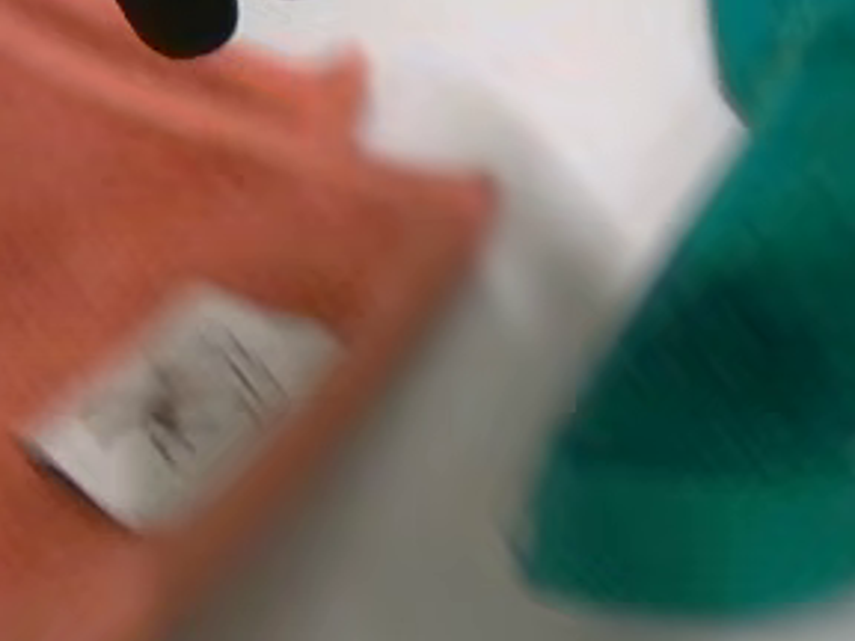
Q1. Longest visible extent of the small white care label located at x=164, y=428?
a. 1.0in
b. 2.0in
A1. b

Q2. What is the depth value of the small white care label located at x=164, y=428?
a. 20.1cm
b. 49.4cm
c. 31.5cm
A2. a

